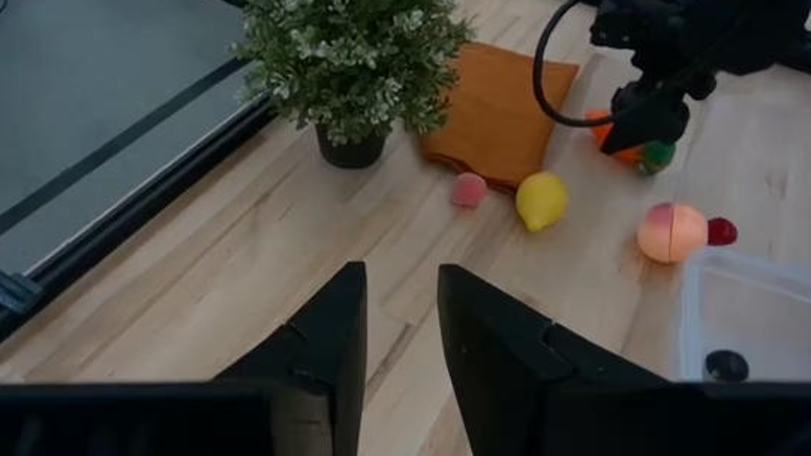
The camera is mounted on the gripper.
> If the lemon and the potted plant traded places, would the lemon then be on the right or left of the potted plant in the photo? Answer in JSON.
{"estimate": "left"}
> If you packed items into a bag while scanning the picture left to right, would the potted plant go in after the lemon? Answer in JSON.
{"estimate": "no"}
